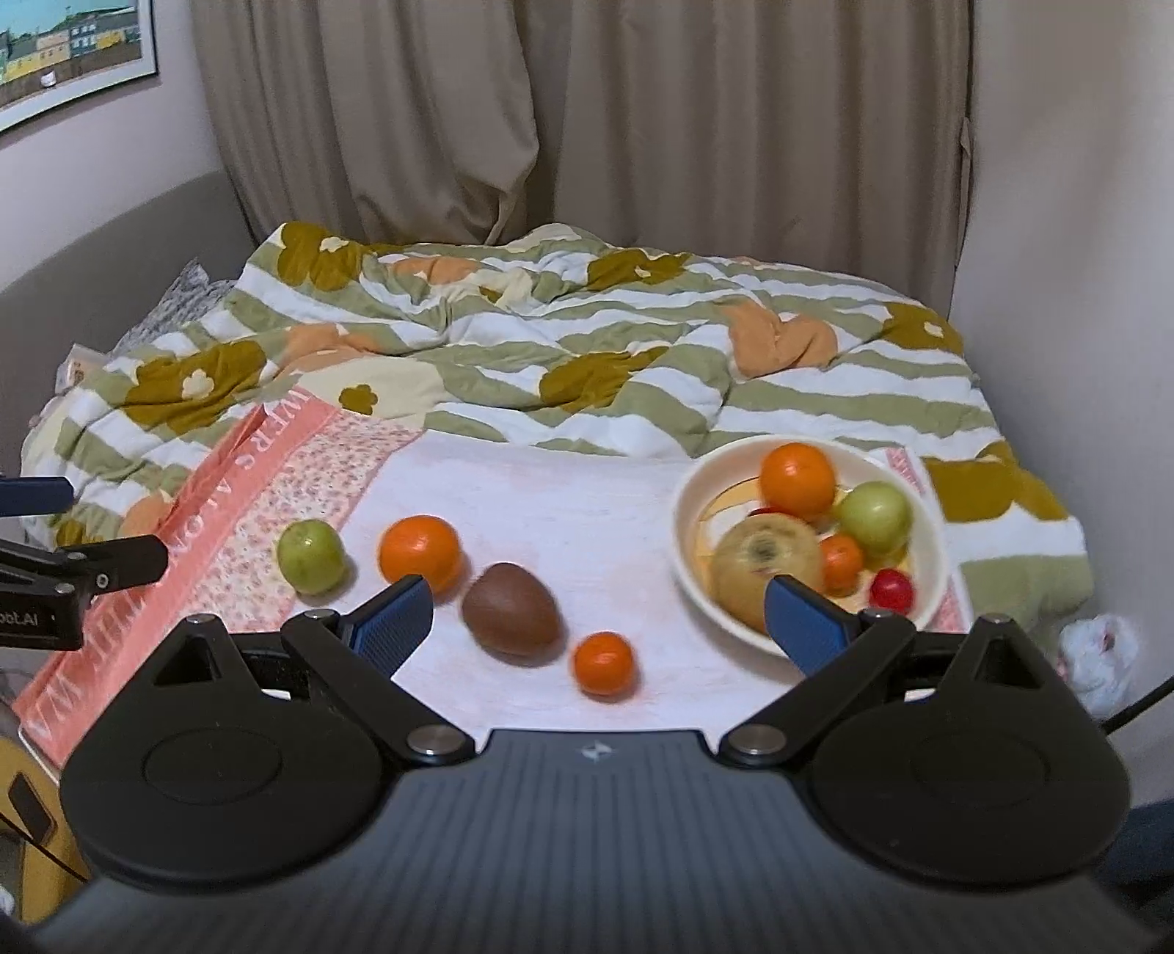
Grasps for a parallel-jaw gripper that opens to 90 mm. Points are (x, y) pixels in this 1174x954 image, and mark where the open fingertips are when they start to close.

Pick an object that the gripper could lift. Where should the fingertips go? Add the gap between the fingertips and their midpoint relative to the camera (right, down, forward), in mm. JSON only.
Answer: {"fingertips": [[554, 676], [652, 670]], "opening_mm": 57, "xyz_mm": [6, 128, 299]}

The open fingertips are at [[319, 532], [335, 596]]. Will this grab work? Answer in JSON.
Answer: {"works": true}

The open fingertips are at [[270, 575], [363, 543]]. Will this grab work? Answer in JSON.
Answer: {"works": true}

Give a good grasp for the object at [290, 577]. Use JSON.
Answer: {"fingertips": [[265, 579], [371, 550]]}

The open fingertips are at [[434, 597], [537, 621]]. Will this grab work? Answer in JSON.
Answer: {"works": false, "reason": "finger_hits_object"}

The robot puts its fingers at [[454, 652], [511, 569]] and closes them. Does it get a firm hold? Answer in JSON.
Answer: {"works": true}

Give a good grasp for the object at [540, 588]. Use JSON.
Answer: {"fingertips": [[451, 640], [574, 608]]}

